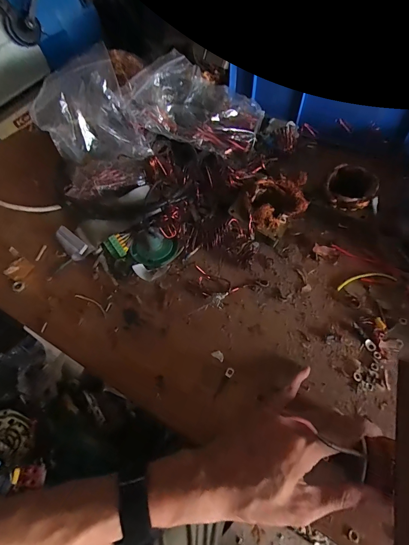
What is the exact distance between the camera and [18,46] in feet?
2.43

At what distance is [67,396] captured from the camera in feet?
2.04

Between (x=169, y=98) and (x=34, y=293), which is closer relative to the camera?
(x=34, y=293)

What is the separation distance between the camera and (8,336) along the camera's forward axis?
1.11 m

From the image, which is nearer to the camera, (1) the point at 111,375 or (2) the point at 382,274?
(1) the point at 111,375

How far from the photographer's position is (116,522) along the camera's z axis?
23.4 centimetres

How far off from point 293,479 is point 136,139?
47.7 centimetres

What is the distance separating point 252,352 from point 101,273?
0.22 meters

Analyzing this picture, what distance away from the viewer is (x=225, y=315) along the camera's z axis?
39.0 cm

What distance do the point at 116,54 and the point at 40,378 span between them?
23.72 inches

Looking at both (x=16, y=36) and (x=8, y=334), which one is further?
(x=8, y=334)

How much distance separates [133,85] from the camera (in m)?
0.49

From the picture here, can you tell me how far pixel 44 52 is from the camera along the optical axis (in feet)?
2.52

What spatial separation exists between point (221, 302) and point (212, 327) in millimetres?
34

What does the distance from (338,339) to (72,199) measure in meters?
0.41

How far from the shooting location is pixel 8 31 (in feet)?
2.33

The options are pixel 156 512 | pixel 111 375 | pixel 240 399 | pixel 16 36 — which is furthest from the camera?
pixel 16 36

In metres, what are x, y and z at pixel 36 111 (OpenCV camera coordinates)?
(-0.248, -0.238, 0.468)

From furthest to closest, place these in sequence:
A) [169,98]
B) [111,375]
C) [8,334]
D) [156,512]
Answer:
[8,334]
[169,98]
[111,375]
[156,512]

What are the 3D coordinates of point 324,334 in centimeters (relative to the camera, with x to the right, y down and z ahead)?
(14.2, 7.4, 37.6)

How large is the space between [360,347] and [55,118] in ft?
1.72

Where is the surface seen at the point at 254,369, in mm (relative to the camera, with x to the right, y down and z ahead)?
(55, 106, 348)

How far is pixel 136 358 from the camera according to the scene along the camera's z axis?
0.37 m
